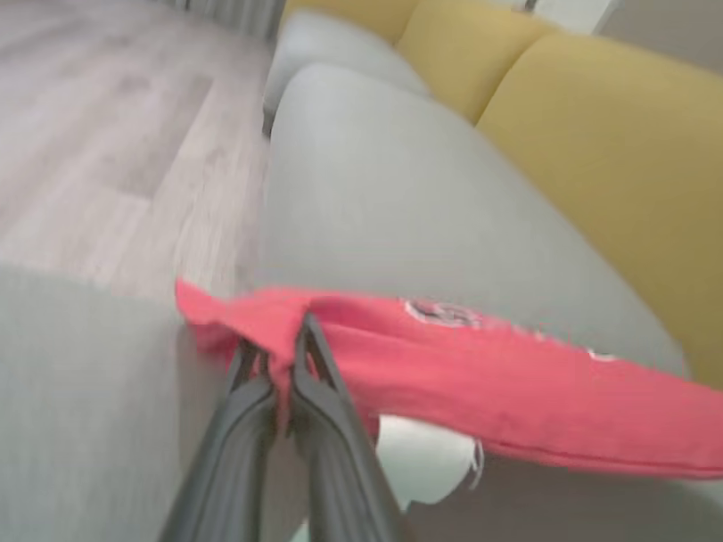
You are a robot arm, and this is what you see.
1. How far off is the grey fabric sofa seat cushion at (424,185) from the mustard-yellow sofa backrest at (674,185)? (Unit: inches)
About 17.6 in
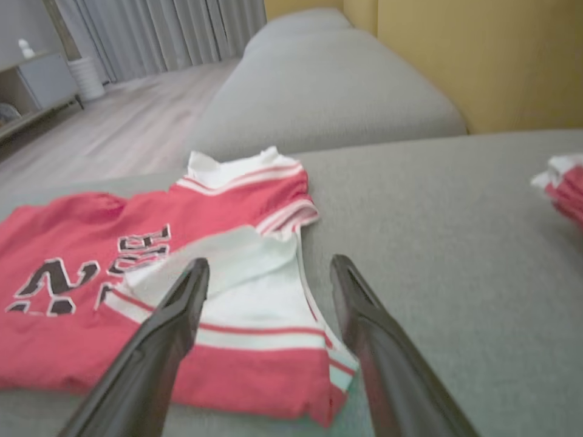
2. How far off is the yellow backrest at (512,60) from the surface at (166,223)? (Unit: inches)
About 21.8 in
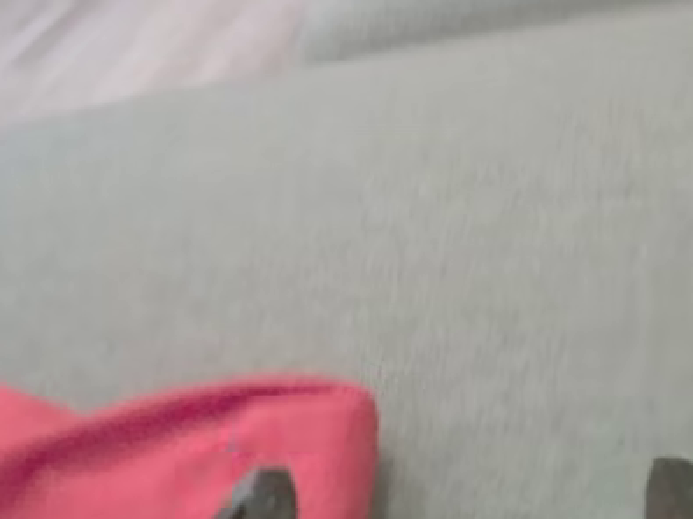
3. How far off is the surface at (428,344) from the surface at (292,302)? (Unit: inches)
About 2.3 in
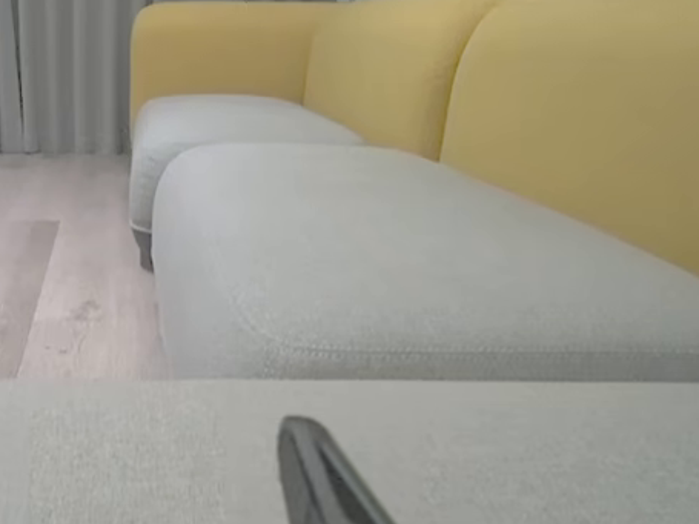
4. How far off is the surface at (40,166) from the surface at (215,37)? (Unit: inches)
About 37.8 in
